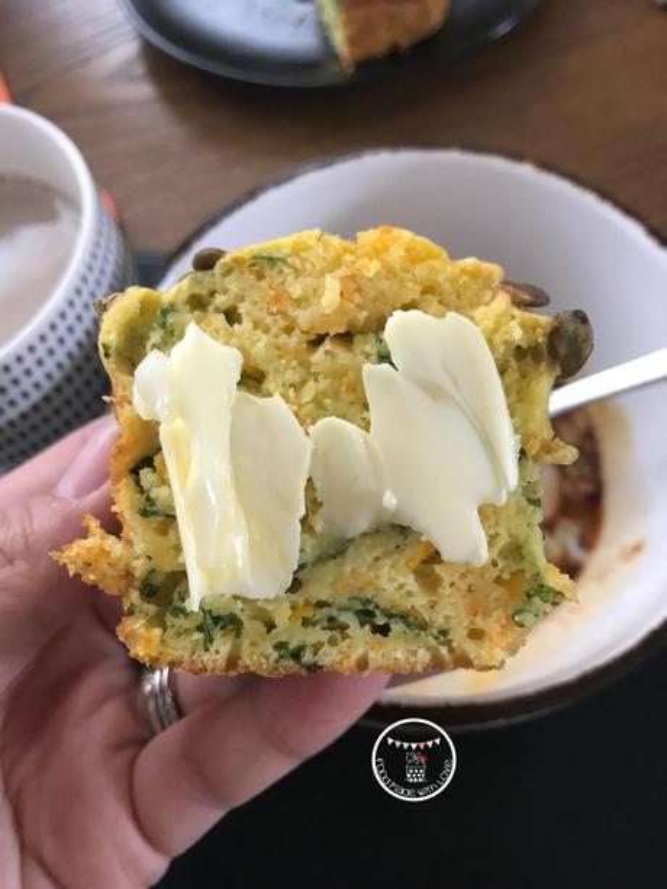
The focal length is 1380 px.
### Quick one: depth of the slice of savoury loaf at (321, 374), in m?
0.211 meters

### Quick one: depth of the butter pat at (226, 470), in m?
0.201 meters

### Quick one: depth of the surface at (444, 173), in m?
0.291 meters

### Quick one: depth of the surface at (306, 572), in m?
0.211 meters

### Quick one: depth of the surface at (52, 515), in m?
0.242 meters

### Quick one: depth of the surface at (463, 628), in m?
0.214 meters

